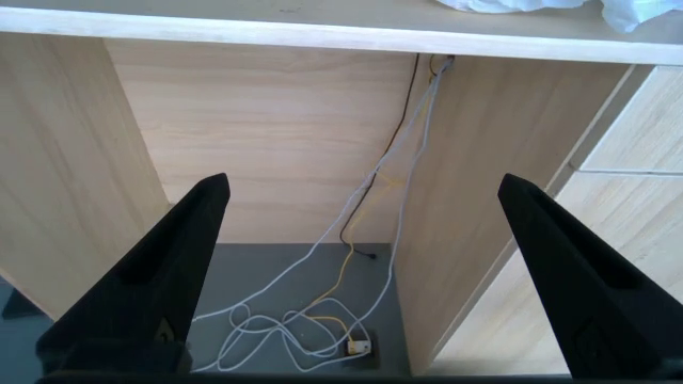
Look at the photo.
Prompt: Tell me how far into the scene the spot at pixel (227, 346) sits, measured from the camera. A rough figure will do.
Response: 106 centimetres

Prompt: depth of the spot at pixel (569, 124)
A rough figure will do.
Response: 44 centimetres

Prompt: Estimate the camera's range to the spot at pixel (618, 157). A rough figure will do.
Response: 41 centimetres

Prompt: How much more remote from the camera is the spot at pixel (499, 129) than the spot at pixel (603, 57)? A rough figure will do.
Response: 27 centimetres

